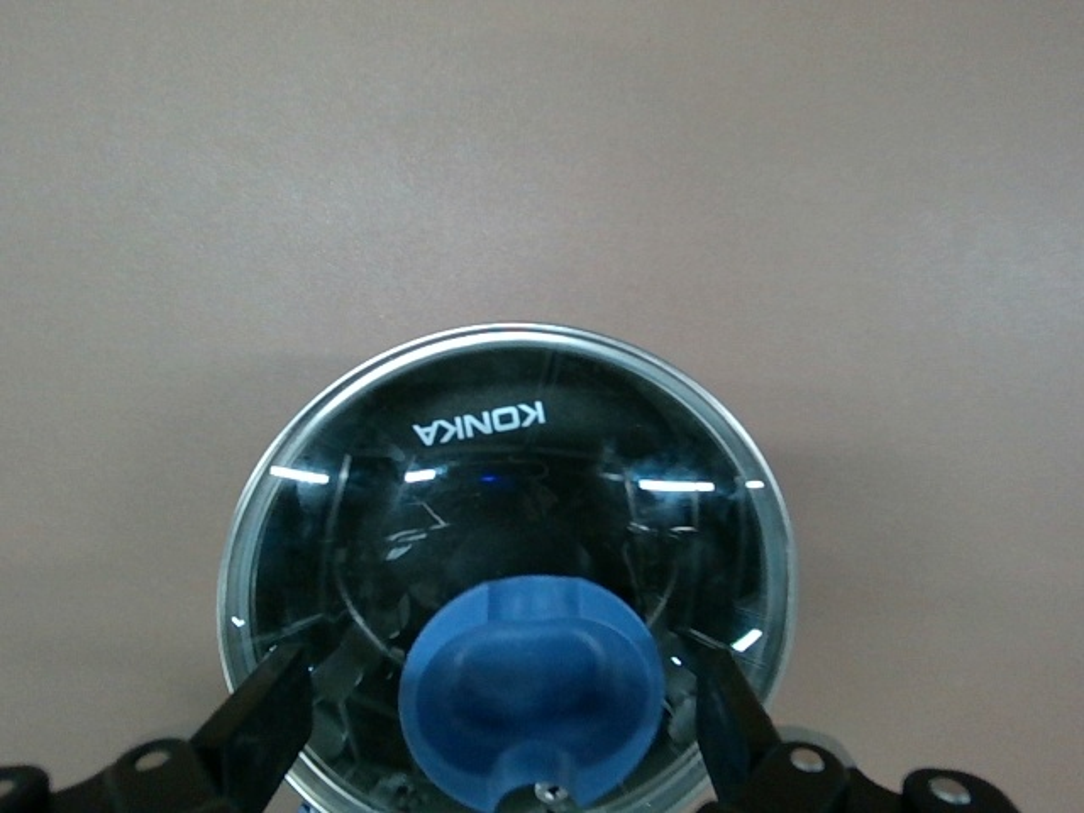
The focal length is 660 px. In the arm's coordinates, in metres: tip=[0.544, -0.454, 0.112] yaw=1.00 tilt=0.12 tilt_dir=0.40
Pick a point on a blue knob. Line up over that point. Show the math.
Blue knob: pixel (529, 695)
Where the gripper would land: (506, 662)
Error right in the image ≈ 0.005 m
Error up in the image ≈ -0.004 m
Image right, in the arm's axes = (cos(yaw), sin(yaw)) = (cos(1.00), sin(1.00)) = (0.540, 0.841)
Image up, in the arm's axes = (-sin(yaw), cos(yaw)) = (-0.841, 0.540)
Move = error right × image right + error up × image up = 0.005 × (0.540, 0.841) + (-0.004) × (-0.841, 0.540) = (0.006, 0.002) m
Target = tip + move = (0.544, -0.454) + (0.006, 0.002) = (0.550, -0.452) m
Length of the move = √(0.006² + 0.002²) = 0.006 m
Lined up already (within 0.02 m)? 0.006 < 0.02, so yes
